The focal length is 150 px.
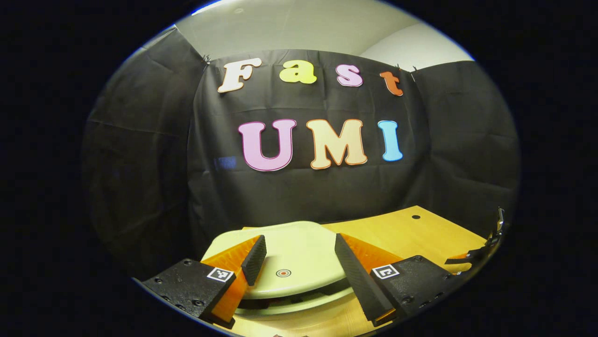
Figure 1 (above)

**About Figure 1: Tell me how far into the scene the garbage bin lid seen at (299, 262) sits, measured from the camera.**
12.3 cm

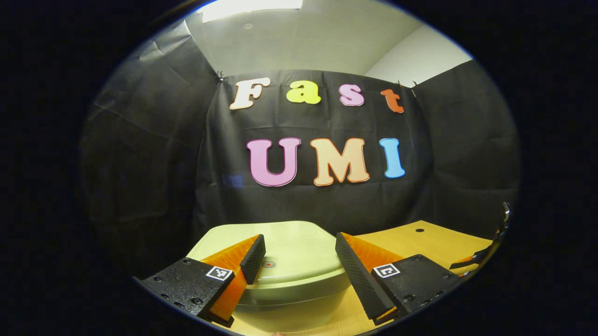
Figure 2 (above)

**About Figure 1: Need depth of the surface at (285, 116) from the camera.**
68.4 cm

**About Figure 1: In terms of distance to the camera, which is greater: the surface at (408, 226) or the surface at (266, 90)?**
The surface at (266, 90)

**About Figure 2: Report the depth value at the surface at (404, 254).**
37.5 cm

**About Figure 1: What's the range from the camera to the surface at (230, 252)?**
9.7 cm

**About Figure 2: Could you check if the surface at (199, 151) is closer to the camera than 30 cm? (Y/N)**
N

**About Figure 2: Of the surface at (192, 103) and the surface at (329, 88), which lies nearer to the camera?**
The surface at (192, 103)

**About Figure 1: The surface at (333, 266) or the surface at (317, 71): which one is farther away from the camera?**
The surface at (317, 71)

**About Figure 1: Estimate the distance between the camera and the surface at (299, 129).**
70.1 cm

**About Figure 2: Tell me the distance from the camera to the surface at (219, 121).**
73.7 cm

